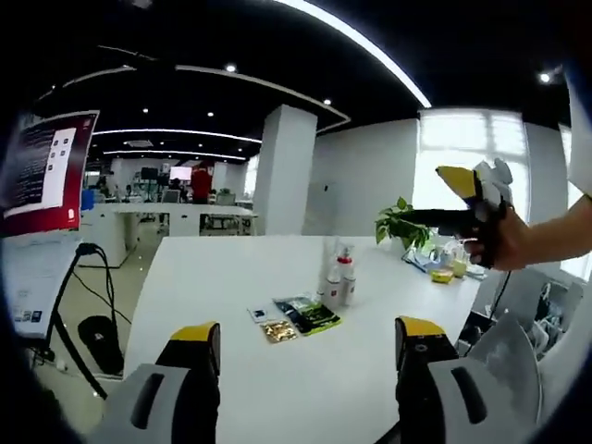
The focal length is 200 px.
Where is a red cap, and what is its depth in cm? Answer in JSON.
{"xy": [344, 261], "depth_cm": 52.3}
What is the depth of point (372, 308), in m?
0.52
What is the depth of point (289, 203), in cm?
308.6
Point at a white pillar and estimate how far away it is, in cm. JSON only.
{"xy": [282, 171], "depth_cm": 291.8}
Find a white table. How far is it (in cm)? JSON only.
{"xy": [231, 277], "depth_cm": 59.7}
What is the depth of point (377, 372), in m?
0.27
